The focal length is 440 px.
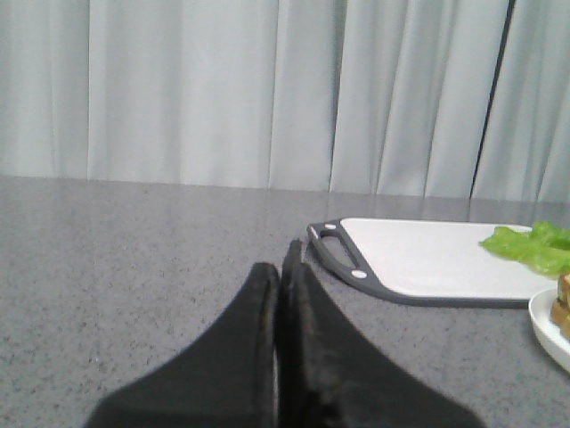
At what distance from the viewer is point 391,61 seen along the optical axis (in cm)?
77.0

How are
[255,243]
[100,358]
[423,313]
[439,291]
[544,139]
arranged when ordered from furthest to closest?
1. [544,139]
2. [255,243]
3. [439,291]
4. [423,313]
5. [100,358]

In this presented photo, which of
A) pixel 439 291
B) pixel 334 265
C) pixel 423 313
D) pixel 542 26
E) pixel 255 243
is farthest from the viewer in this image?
pixel 542 26

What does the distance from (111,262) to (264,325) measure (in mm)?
401

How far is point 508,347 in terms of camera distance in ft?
1.131

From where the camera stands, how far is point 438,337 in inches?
13.85

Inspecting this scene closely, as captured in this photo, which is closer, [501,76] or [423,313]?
[423,313]

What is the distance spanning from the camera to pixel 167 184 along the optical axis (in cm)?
78.7

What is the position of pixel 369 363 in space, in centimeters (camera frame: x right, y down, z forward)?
(1.3, 2.7, 7.0)

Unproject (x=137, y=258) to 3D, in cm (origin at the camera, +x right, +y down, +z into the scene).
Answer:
(-15.6, 6.7, 46.2)

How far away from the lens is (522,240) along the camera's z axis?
0.543m

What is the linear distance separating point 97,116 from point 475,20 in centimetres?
67.1

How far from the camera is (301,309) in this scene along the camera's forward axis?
3.69 inches

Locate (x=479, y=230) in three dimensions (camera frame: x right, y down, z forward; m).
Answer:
(0.276, 0.052, 0.626)

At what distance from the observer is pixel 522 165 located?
2.802 feet

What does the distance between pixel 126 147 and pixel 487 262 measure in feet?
1.939

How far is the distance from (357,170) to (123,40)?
45.9cm

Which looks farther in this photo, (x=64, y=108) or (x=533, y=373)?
(x=64, y=108)

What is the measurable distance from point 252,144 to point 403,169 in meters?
0.292

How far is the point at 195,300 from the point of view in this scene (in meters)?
0.380

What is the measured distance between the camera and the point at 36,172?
759 millimetres

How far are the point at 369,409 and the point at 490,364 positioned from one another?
0.316 m

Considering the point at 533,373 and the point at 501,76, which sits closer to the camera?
the point at 533,373
